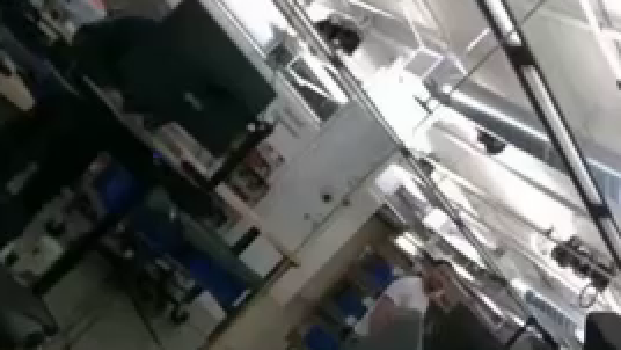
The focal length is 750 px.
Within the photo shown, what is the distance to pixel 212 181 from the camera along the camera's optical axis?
3348 mm

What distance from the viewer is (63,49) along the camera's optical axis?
2.994 meters

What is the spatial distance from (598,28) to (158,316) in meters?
3.331

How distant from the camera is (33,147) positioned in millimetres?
3117

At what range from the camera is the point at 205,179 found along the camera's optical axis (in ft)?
10.941

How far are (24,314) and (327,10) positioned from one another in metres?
3.126

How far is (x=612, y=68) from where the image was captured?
3.689 metres

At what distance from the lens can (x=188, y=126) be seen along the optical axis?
318.3cm

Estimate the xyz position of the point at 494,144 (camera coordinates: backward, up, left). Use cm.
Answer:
(-496.0, 20.5, -124.6)

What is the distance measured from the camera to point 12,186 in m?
3.106

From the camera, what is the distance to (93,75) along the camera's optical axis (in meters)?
2.990

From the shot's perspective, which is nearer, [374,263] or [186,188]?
[186,188]

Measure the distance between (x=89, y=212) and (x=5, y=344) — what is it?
2.653 ft

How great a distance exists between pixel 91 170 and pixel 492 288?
290.6 cm

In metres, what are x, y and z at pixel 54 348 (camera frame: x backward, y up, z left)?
(-3.517, -0.775, 1.114)

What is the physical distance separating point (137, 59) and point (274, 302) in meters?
2.537

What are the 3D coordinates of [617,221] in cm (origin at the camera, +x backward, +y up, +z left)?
(-446.5, -28.6, -192.2)

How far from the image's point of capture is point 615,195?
13.459 ft

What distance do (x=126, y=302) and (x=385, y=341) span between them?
501.5cm
